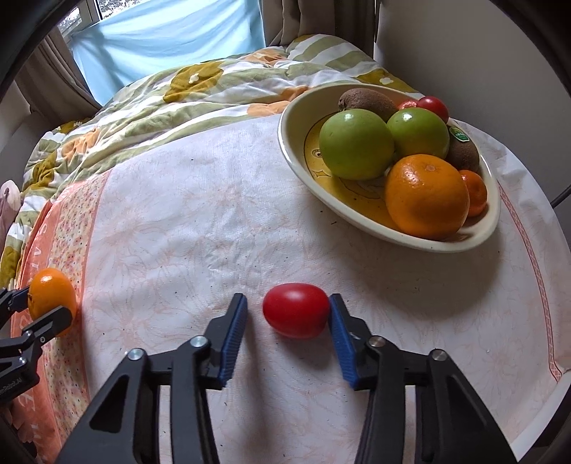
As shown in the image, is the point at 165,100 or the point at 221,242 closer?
the point at 221,242

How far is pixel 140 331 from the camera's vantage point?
120 millimetres

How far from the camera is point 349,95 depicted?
15.1 centimetres

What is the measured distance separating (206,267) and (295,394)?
0.321 feet

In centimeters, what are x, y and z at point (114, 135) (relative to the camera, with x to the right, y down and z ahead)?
(-60.5, -38.2, 52.1)

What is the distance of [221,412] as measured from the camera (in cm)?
9.8

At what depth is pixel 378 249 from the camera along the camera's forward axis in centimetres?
13.7

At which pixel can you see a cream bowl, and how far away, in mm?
(364, 218), 107 mm

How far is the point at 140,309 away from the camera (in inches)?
5.02

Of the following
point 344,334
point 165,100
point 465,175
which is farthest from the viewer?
point 165,100

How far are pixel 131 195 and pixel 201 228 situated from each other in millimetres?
104

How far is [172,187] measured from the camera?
0.567ft

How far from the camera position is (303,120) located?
6.74 inches

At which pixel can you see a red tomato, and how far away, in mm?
[296,309], 101 mm

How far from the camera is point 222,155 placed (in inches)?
7.21

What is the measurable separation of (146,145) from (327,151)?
0.622 m

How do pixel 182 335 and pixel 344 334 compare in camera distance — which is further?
pixel 182 335

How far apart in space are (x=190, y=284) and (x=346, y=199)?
0.396 ft

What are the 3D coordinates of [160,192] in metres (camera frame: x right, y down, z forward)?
(-0.113, -0.047, 0.172)
